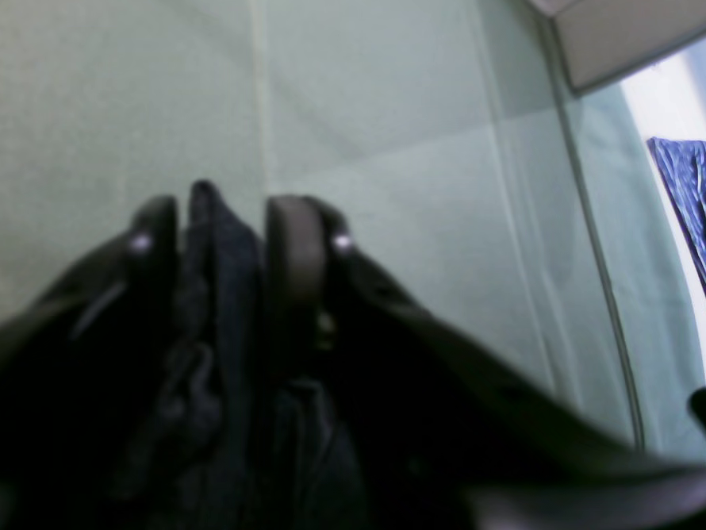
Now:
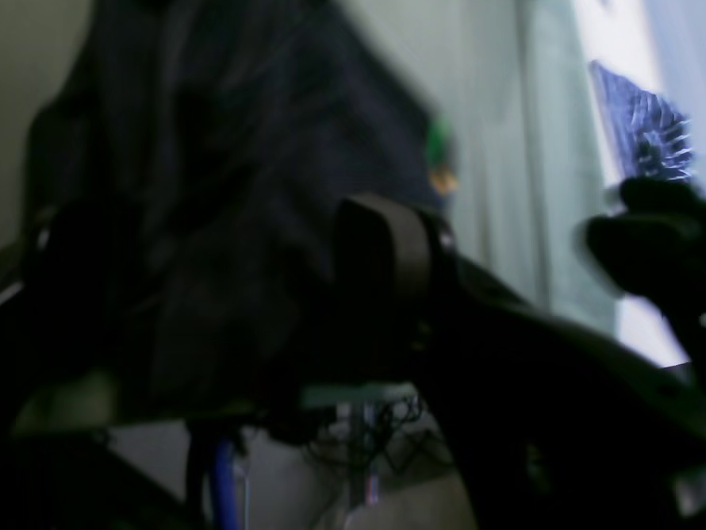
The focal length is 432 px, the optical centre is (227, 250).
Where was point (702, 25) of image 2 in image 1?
out of view
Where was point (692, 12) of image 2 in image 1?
out of view
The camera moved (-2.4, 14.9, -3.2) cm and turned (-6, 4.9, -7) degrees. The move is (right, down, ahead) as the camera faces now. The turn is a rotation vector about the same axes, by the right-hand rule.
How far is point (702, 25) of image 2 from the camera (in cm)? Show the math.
In image 1: out of view, so can't triangulate
Estimated depth ≈ 102.3 cm
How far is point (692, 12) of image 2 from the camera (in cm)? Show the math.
In image 1: out of view, so can't triangulate
Estimated depth ≈ 102.7 cm
